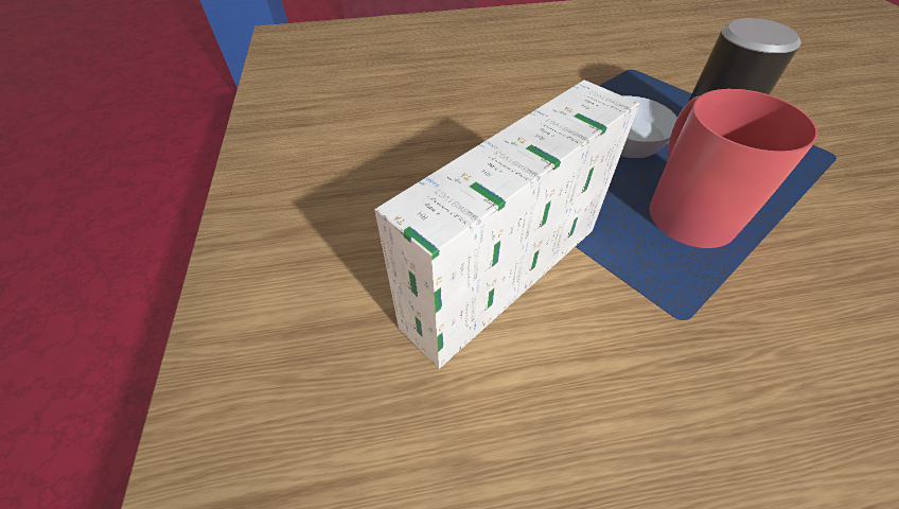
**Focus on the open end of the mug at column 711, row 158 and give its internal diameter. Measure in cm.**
About 8.3cm

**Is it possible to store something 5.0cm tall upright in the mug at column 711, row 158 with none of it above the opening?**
Yes

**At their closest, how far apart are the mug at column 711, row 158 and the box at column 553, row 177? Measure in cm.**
About 5.9cm

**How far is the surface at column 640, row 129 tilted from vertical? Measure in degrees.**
About 90 deg

